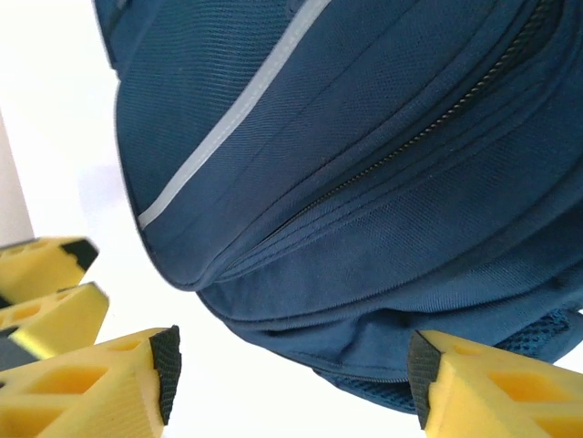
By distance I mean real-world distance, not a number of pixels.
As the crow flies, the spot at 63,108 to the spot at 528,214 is 22 inches.
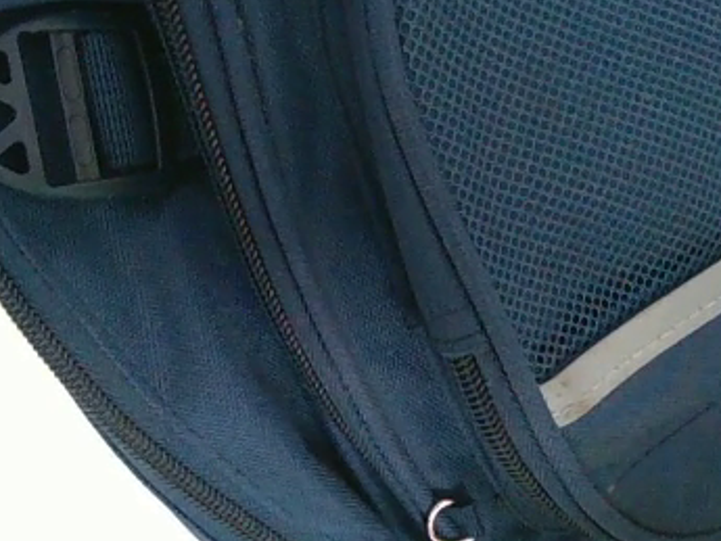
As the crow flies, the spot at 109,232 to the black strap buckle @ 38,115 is 1 inch.
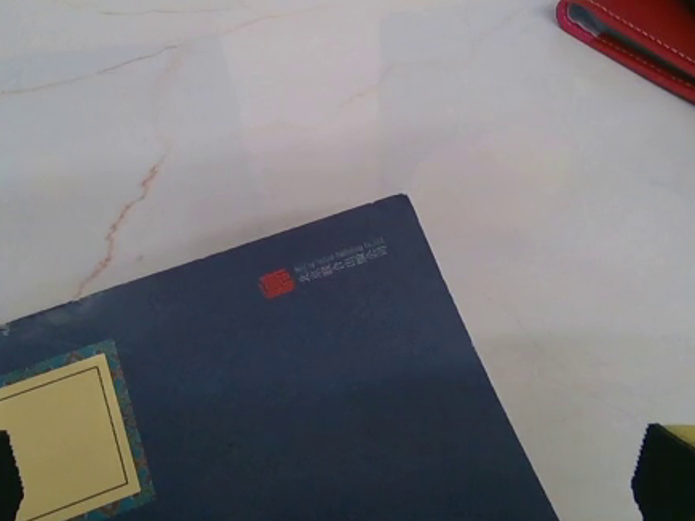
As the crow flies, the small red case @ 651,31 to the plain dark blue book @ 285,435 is 8 inches.
